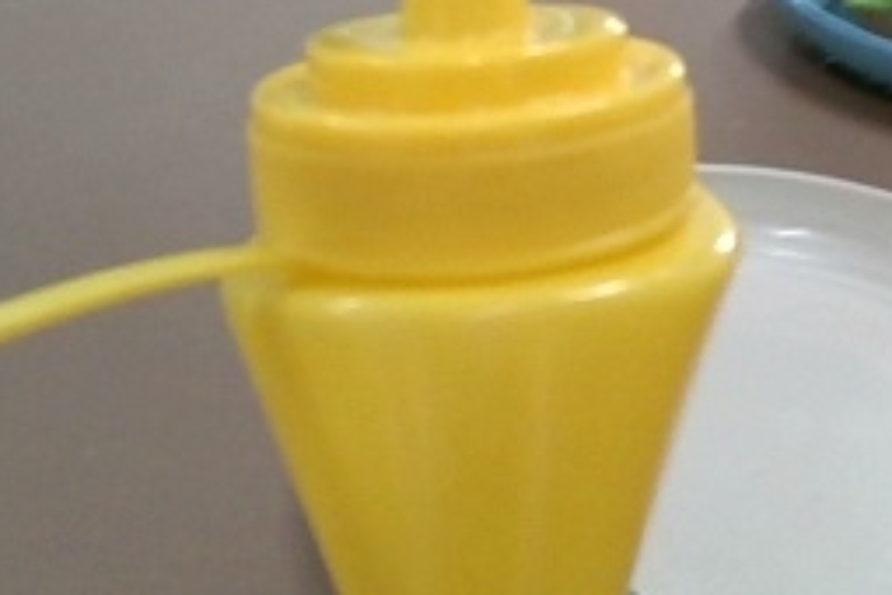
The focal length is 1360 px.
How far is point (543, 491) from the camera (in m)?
0.101
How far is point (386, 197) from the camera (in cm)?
9.7
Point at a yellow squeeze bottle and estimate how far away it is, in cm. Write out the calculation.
Location: (470, 313)
Endpoints: (226, 293), (678, 406)
Size in the image = sqrt((678 - 226)^2 + (406 - 293)^2) = 466 px
True size: about 3.6 cm
Depth = focal length * true size / size in the image = 1360 * 3.6 / 466 = 10.5 cm
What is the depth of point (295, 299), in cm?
9.9
